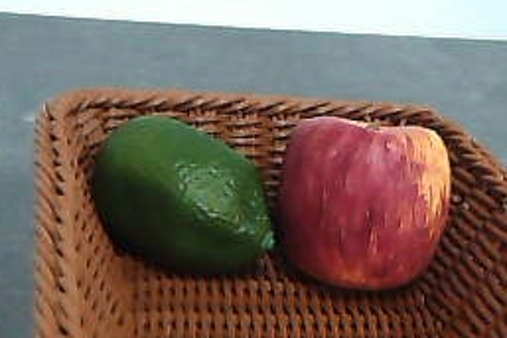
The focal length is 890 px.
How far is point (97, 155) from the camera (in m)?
0.376
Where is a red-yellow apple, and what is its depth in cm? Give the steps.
Position in the image: (363, 188)
Opposite edges: (278, 195), (447, 214)
Apparent size = √((447 − 278)² + (214 − 195)²) = 170 px
Real size ≈ 6.7 cm
Depth = focal length × real size ÷ apparent size = 890 × 6.7 ÷ 170 = 35.1 cm
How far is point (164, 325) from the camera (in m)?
0.346
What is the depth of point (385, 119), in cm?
42.2
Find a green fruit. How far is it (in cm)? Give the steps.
Position in the image: (180, 198)
Opposite edges: (96, 156), (273, 245)
Apparent size = √((273 − 96)² + (245 − 156)²) = 198 px
Real size ≈ 8.1 cm
Depth = focal length × real size ÷ apparent size = 890 × 8.1 ÷ 198 = 36.4 cm
